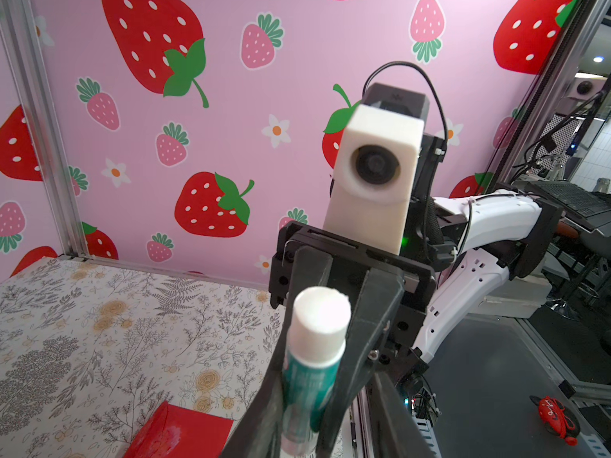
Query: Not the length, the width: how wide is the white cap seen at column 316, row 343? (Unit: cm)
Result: roughly 1.7 cm
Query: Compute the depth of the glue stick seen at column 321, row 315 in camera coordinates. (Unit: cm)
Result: I'd estimate 7.8 cm.
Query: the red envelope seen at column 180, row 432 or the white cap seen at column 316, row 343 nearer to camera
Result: It looks like the white cap is nearer.
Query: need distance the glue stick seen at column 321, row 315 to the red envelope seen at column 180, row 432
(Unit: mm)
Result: Estimated: 459 mm.
